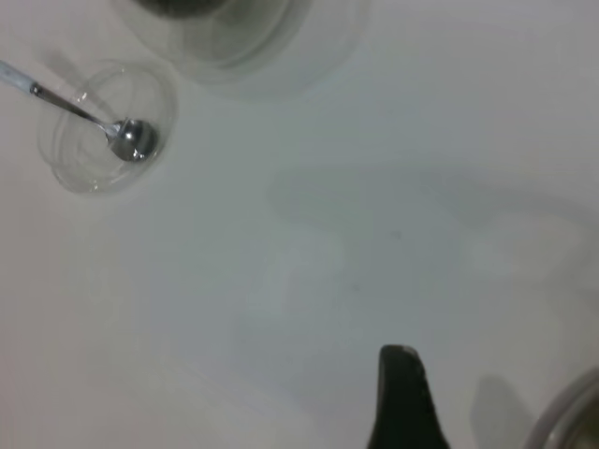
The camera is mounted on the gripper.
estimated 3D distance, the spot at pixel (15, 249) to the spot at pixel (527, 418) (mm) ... 292
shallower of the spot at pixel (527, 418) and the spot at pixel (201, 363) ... spot at pixel (527, 418)
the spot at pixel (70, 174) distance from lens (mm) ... 344
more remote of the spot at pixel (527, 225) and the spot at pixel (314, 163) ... spot at pixel (314, 163)
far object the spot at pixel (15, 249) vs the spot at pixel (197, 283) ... spot at pixel (15, 249)
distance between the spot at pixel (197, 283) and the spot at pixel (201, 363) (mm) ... 39
